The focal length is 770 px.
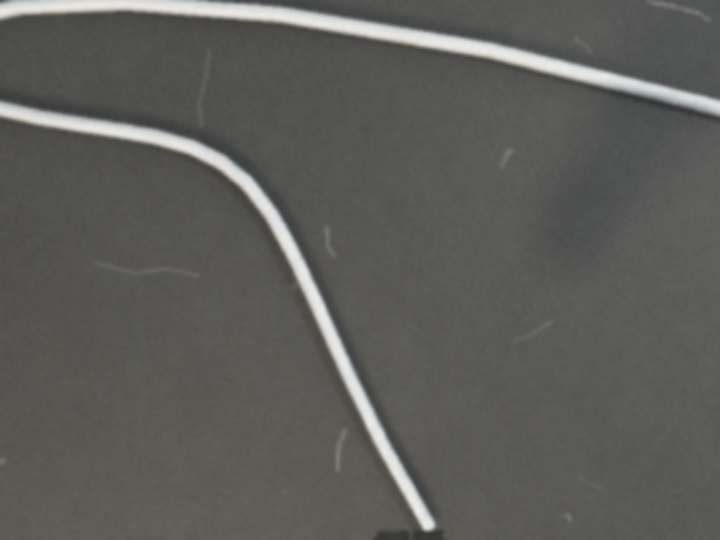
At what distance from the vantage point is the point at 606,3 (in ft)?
0.673

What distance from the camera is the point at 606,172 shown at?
210 mm

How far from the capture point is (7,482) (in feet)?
0.803

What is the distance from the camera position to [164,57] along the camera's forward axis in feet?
0.731

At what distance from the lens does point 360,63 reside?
0.708ft

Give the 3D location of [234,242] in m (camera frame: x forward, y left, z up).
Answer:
(0.227, 0.034, 0.007)

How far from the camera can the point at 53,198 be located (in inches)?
9.13

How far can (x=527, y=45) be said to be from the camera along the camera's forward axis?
0.686 feet

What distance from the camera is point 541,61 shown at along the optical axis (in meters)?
0.206

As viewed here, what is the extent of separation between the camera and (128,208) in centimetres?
22.9
